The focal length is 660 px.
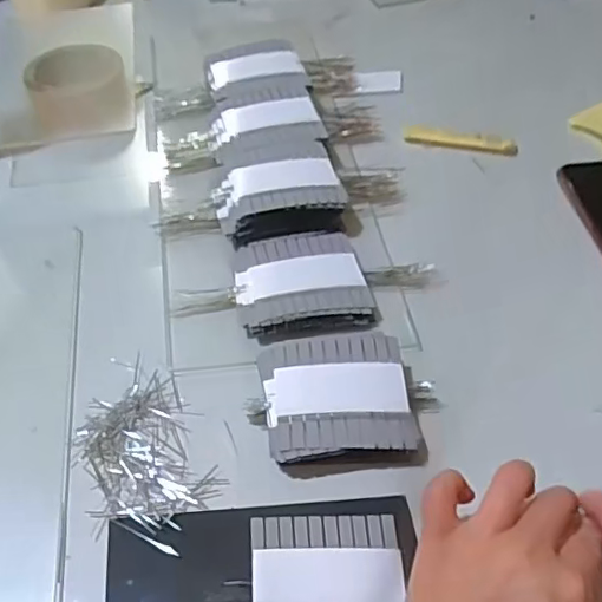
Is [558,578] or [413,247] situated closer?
[558,578]

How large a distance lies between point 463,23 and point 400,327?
0.454m

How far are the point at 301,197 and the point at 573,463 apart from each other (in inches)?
10.28

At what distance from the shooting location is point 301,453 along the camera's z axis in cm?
37.3

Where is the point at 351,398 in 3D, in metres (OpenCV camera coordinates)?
(0.029, 0.060, 0.399)

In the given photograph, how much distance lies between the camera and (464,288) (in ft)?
1.644

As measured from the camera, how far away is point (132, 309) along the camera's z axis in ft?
1.548

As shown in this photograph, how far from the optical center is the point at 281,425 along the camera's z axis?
1.267ft

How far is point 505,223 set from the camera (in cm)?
54.5

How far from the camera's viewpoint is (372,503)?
1.208ft

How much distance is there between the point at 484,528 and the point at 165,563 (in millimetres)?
166

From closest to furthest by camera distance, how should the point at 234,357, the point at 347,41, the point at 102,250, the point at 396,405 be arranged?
the point at 396,405 → the point at 234,357 → the point at 102,250 → the point at 347,41

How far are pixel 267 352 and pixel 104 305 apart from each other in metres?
0.140

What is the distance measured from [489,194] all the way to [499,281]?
0.093 meters

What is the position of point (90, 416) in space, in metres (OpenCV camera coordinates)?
(-0.134, 0.073, 0.400)

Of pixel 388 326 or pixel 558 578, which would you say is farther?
pixel 388 326

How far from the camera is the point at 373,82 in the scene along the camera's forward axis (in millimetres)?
689

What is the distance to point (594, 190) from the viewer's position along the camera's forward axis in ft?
1.860

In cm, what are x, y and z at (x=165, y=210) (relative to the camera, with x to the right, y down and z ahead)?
(-11.1, -7.0, 54.1)

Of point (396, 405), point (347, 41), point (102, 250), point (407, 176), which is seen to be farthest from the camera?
point (347, 41)

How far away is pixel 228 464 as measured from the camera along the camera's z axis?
1.268ft

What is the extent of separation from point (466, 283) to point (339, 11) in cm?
43.2

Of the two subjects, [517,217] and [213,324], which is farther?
[517,217]
